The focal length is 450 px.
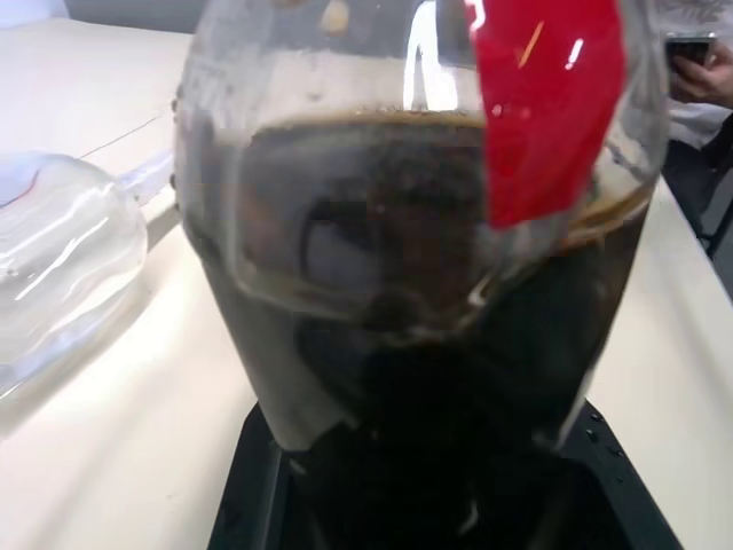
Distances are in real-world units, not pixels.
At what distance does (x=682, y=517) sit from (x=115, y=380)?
0.605 ft

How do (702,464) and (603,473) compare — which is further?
(702,464)

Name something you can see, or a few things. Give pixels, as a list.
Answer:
- glass (63, 264)

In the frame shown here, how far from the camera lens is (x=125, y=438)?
0.142 metres

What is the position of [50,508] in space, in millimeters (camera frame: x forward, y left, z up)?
(123, 87, -64)

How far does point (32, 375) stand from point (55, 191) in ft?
0.211

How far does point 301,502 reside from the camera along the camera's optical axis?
61 mm

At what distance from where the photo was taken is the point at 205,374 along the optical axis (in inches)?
6.45

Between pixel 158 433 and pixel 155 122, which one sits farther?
pixel 155 122

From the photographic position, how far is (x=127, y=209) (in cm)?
17.3

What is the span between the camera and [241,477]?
2.42 inches

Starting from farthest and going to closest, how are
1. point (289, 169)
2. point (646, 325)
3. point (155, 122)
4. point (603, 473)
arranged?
point (155, 122) → point (646, 325) → point (289, 169) → point (603, 473)

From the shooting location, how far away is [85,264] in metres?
0.162

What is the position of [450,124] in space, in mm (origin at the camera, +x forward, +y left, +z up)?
(84, -16, 28)

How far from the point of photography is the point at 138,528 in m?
0.120

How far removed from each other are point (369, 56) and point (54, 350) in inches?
5.86

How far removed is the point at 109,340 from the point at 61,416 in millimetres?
35

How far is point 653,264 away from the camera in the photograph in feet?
0.720
